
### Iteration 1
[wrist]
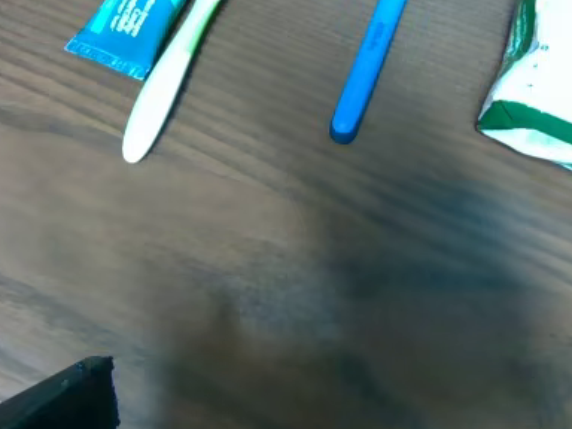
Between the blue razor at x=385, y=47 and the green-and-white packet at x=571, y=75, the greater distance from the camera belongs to the blue razor.

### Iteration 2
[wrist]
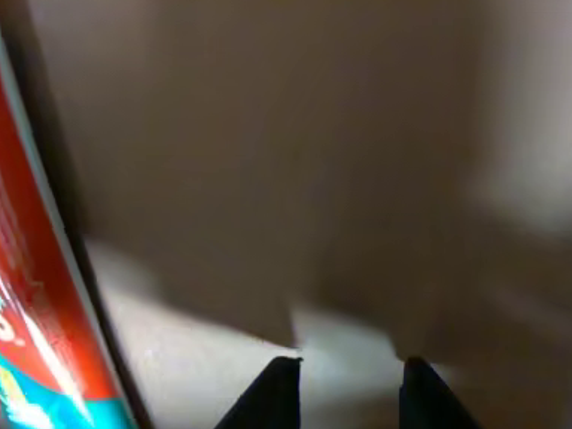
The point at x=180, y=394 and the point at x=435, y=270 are 6.7 cm apart.

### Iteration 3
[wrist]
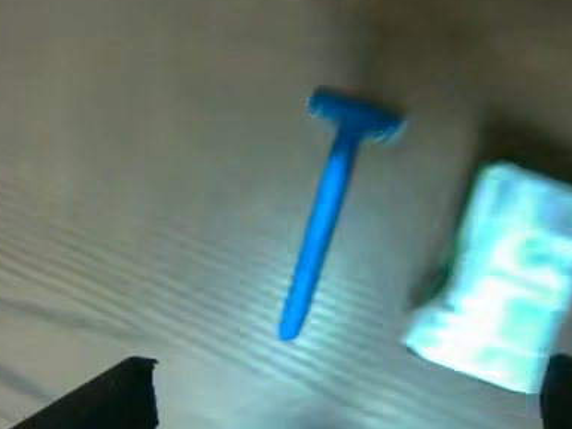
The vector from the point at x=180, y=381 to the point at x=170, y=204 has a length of 9.5 cm.
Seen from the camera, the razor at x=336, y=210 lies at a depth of 22.3 cm.
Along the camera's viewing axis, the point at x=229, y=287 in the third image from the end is 17.5 cm out.
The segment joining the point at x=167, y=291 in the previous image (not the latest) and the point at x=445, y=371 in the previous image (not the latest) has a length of 6.3 cm.
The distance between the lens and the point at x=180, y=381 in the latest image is 26.3 cm.
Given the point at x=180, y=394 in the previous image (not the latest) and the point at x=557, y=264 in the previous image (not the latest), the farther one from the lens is the point at x=180, y=394 in the previous image (not the latest).
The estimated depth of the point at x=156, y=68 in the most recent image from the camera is 23.2 cm.
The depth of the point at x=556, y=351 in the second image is 9.6 cm.
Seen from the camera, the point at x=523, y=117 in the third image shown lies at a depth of 19.8 cm.
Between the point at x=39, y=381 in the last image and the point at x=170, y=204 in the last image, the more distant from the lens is the point at x=39, y=381 in the last image.
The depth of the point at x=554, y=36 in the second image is 7.8 cm.
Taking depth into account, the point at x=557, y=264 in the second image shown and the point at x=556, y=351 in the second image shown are 2.0 cm apart.
